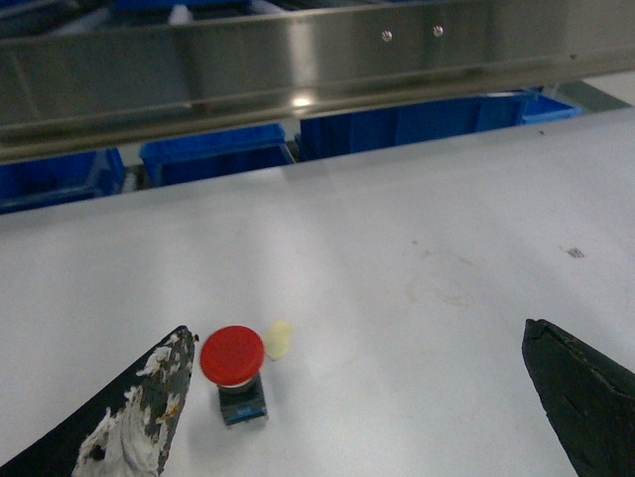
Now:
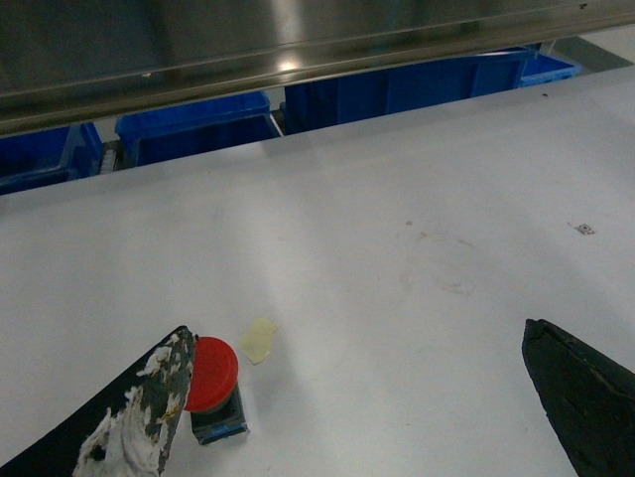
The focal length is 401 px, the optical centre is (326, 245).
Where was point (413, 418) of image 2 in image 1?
[415, 413]
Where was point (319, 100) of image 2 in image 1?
[333, 132]
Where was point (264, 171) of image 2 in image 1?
[283, 192]
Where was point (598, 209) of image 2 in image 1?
[589, 235]
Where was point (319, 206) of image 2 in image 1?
[333, 224]
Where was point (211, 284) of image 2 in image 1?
[235, 290]
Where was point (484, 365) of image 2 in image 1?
[481, 368]
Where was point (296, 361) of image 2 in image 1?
[310, 359]
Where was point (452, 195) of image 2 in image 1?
[455, 219]
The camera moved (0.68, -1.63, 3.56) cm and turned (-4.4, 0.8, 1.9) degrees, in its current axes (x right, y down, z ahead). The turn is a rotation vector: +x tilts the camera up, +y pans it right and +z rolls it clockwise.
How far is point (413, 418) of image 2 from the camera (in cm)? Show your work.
Match in image 1: (415, 413)
Lens distortion: small
Without the rotation = (415, 413) rotated by (4.4, -0.8, -1.9) degrees = (412, 375)
Parallax in y = 375 - 418 = -43 px
Pixels from centre = 375 - 245 = 130 px
Depth = (focal length * move down - pixels from centre * move ahead) / parallax = (401 * (-1.63) - 130 * 3.56) / (-43) = (-653.63 - 462.8) / (-43) = -1116.43 / (-43) = 26.0 cm
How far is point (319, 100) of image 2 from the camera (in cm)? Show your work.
Match in image 1: (333, 132)
Lens distortion: small
Without the rotation = (333, 132) rotated by (4.4, -0.8, -1.9) degrees = (323, 98)
Parallax in x = 323 - 319 = 4 px, too small to triangulate
Estimated depth ≈ 73.7 cm
